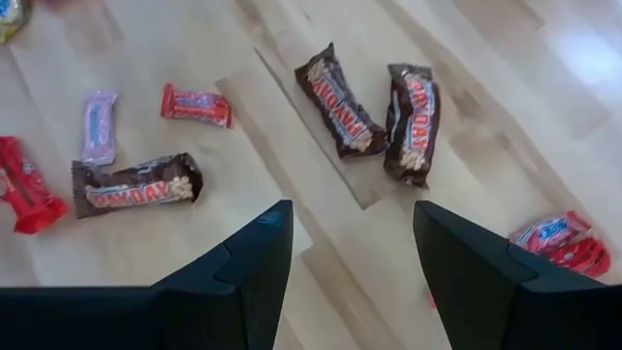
**How far away is the red candy at pixel (185, 105) from the hand's fingertips? In inches, please.**
Approx. 8.2 in

**To get my fingers lined up with the pink candy at pixel (100, 138), which way and how far do I move sideways? In inches, please.**
7.5 in to the left

**Along the approach vector, what's the offset from the TCP to the pink candy at pixel (100, 138)? In inches, please.**
Approx. 6.1 in

